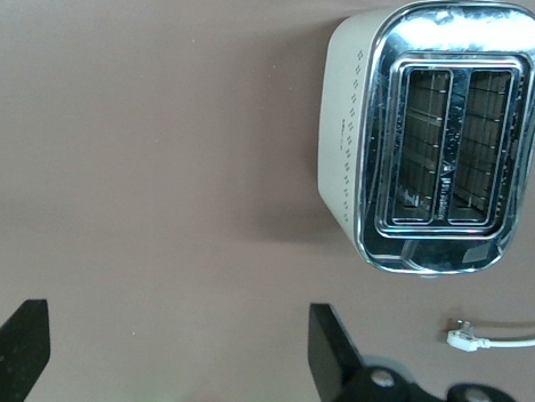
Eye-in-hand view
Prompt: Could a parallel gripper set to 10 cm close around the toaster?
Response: No

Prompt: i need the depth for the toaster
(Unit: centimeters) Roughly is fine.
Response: 39 cm

